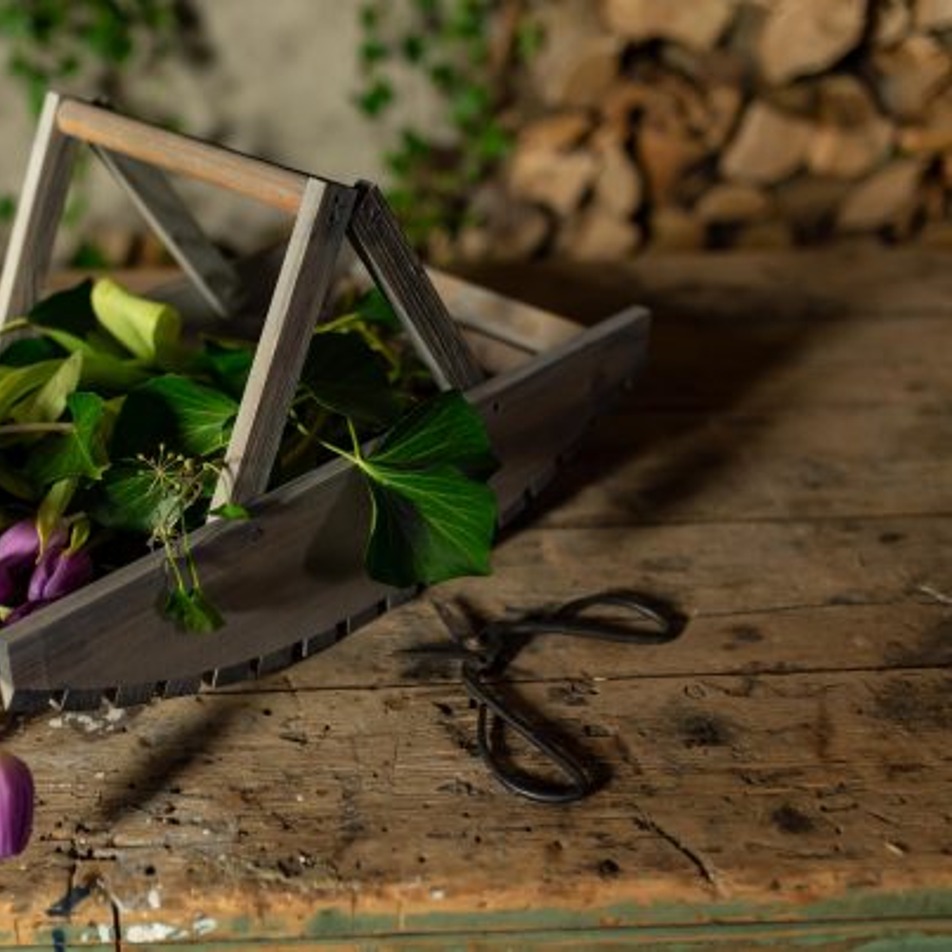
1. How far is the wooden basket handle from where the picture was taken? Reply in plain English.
In this image, the depth of the wooden basket handle is roughly 1.3 meters.
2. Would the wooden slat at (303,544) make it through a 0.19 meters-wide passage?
yes
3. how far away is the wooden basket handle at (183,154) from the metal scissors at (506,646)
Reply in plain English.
In the real scene, the metal scissors at (506,646) and the wooden basket handle at (183,154) are separated by 0.3 meters, point to point.
